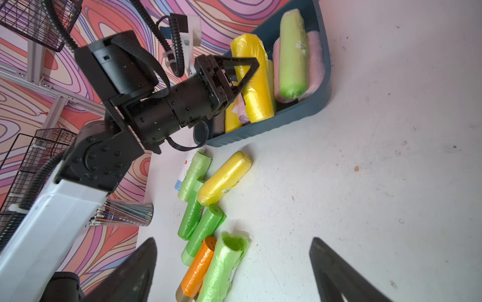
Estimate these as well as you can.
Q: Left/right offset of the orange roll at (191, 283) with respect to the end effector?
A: 9.2 centimetres left.
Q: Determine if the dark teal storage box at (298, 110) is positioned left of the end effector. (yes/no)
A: No.
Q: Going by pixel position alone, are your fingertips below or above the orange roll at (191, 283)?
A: Above.
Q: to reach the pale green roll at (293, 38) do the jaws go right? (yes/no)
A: Yes.
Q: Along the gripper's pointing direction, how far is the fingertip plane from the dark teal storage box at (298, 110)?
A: Around 22.6 centimetres.
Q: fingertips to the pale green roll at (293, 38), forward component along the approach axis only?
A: Around 29.1 centimetres.
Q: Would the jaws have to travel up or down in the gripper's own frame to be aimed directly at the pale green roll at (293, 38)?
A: Up.
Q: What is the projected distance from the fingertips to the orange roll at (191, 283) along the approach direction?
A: Around 14.9 centimetres.
